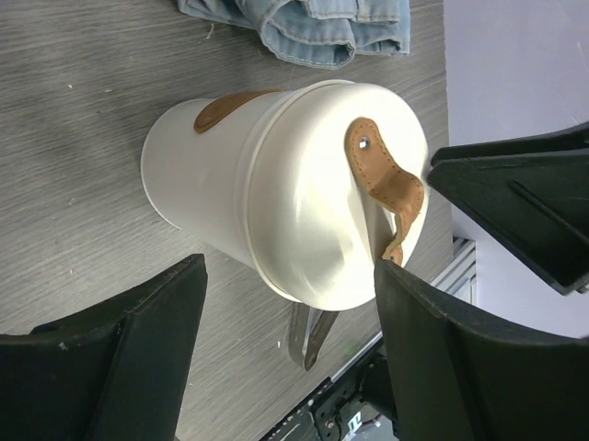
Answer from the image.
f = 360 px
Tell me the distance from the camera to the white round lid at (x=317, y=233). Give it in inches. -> roughly 6 in
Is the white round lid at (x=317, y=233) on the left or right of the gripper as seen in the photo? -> right
